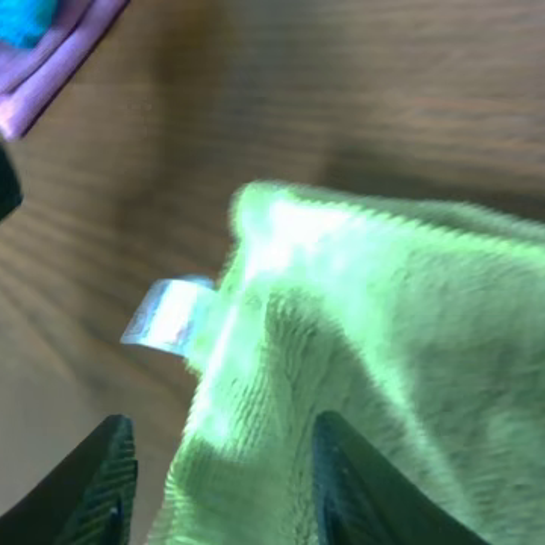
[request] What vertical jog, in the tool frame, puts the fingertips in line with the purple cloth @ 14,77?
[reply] 56 mm up.
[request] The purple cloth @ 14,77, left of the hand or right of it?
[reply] Left.
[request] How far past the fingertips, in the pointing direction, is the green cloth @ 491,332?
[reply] 11 mm.
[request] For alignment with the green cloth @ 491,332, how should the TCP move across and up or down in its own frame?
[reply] 54 mm right, 20 mm up.
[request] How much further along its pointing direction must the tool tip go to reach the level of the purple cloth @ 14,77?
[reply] 210 mm.
